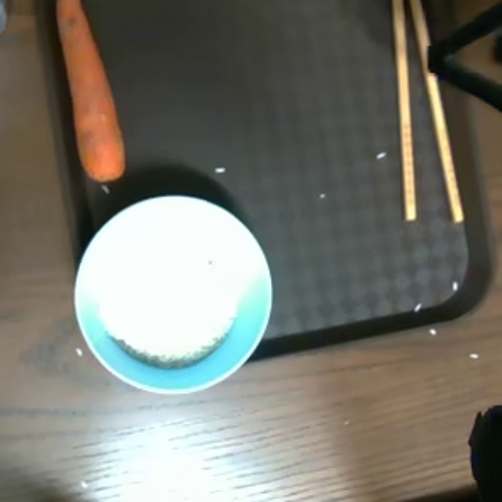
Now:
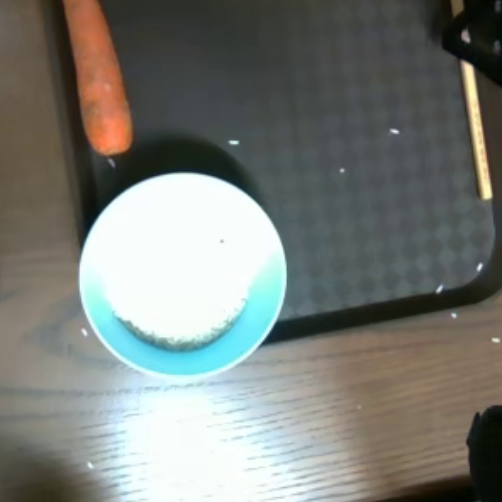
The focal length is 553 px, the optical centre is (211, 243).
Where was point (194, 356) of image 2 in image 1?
[184, 373]
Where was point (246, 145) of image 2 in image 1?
[232, 172]
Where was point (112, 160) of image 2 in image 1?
[106, 186]
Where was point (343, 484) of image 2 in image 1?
[332, 500]
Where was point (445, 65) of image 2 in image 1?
[415, 99]
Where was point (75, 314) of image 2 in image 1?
[71, 334]
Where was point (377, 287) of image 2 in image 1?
[358, 306]
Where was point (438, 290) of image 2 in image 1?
[416, 309]
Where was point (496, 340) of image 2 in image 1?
[474, 356]
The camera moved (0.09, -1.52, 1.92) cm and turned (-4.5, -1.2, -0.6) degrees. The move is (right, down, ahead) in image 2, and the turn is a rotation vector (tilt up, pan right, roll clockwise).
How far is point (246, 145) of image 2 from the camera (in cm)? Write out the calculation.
Match in image 1: (232, 172)
Lens distortion: small
Corrected for the turn = (232, 172) rotated by (4.5, 1.2, 0.6) degrees = (245, 128)
Parallax in y = 128 - 145 = -17 px
Pixels from centre = 128 - 243 = -115 px
Depth = (focal length * move down - pixels from centre * move ahead) / parallax = (553 * (-1.52) - (-115) * 1.92) / (-17) = (-840.56 - (-220.8)) / (-17) = -619.76 / (-17) = 36.5 cm
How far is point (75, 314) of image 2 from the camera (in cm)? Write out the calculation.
Match in image 1: (71, 334)
Lens distortion: small
Corrected for the turn = (71, 334) rotated by (4.5, 1.2, 0.6) degrees = (84, 288)
Parallax in y = 288 - 314 = -26 px
Pixels from centre = 288 - 243 = 45 px
Depth = (focal length * move down - pixels from centre * move ahead) / parallax = (553 * (-1.52) - 45 * 1.92) / (-26) = (-840.56 - 86.4) / (-26) = -926.96 / (-26) = 35.7 cm
